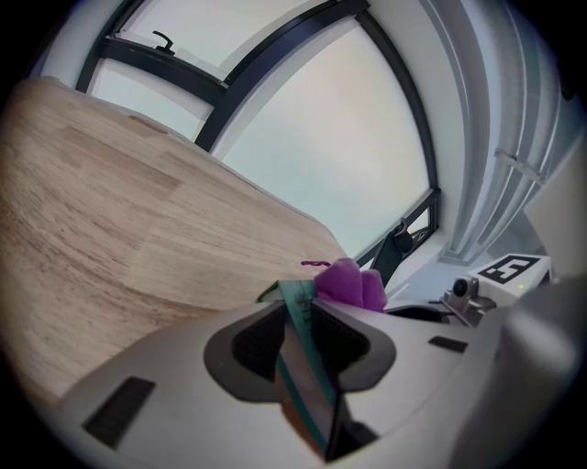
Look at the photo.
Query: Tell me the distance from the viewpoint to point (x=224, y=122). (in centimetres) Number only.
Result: 43.1
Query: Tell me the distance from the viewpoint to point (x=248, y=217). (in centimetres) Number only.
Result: 22.2
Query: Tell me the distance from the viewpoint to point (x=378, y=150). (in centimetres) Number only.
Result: 74.1
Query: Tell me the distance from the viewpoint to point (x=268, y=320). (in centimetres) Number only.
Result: 8.2
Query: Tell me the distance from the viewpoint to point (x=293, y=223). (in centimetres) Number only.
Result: 34.8
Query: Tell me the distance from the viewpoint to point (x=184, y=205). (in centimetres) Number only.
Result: 14.0
